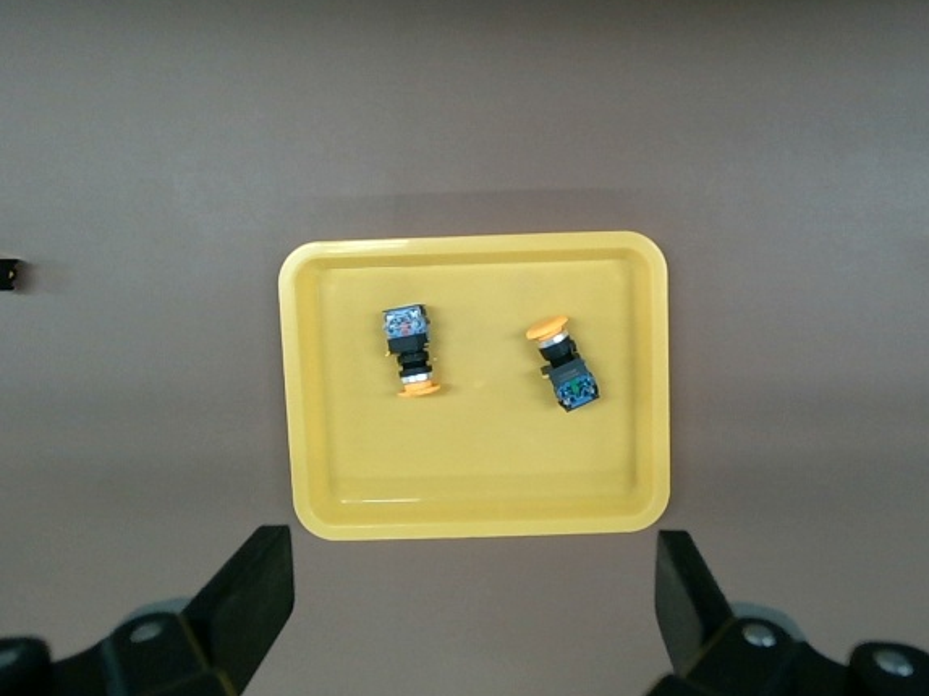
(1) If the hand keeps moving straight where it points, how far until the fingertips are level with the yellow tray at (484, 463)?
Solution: 40.1cm
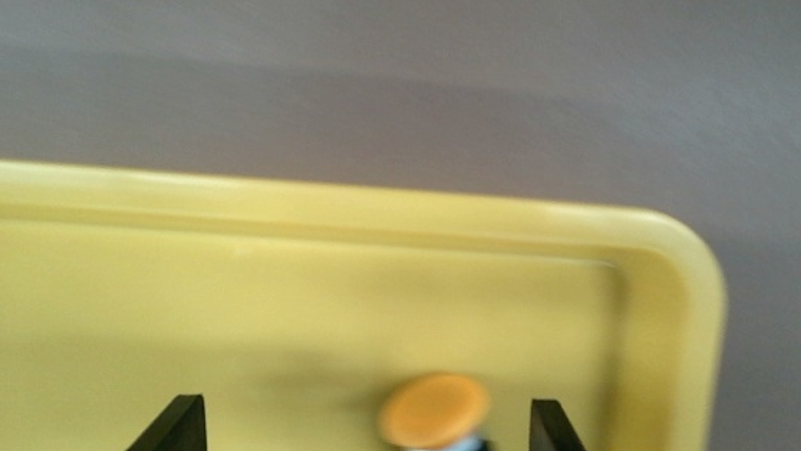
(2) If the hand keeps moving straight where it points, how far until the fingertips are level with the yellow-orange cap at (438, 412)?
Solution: 3.6cm
